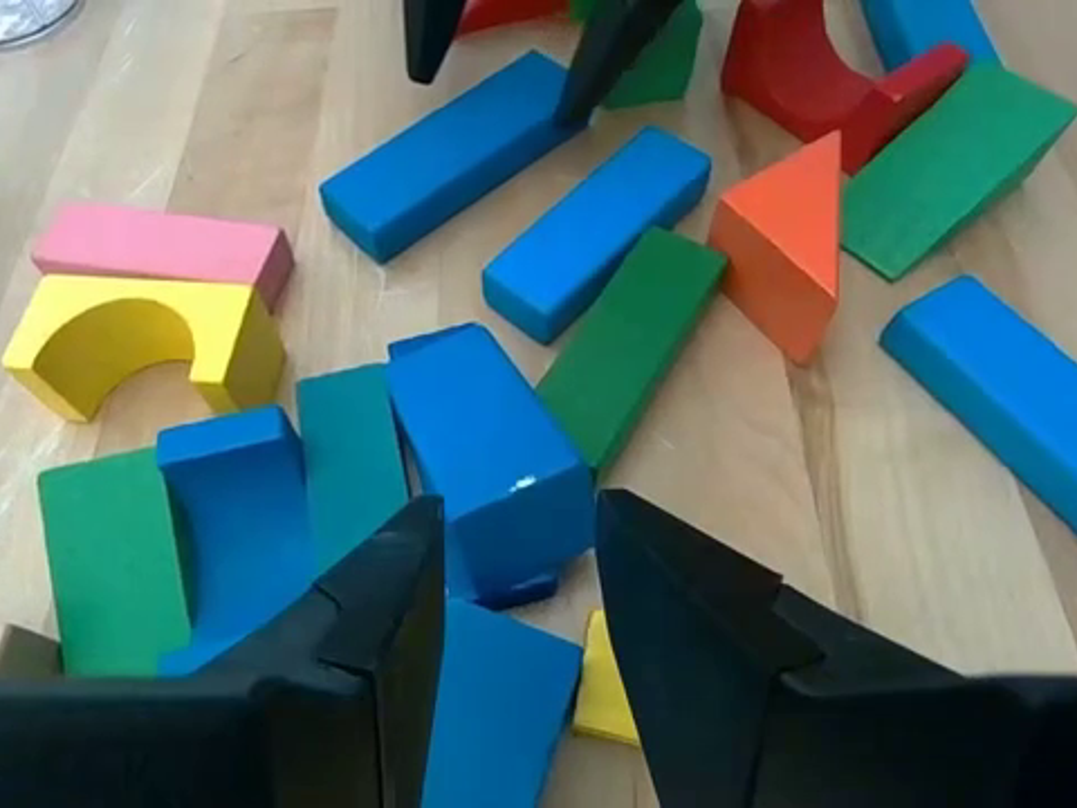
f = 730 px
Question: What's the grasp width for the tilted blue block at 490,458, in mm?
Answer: 31

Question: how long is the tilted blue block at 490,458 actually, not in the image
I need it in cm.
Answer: 6.8

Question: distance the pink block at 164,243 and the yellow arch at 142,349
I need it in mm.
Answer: 33

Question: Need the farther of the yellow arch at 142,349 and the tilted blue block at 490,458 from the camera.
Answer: yellow arch

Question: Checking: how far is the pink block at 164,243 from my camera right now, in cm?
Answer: 21.0

